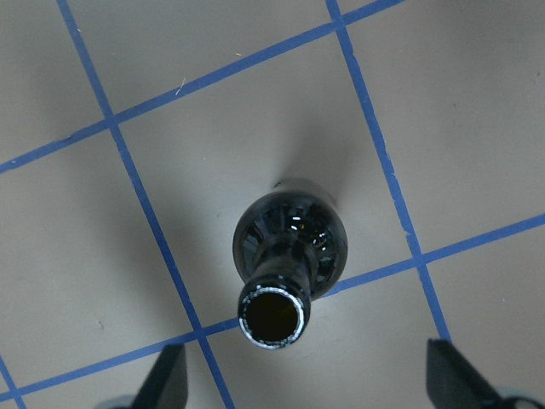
[request] Is point (417, 144) less than 20 cm out from the lens?
[reply] No
[request] What's the distance from my viewpoint to point (222, 76) in centimetres?
[reply] 37.8
[request] How far is point (416, 112) from where the picture was taken in centimetres?
[reply] 36.7
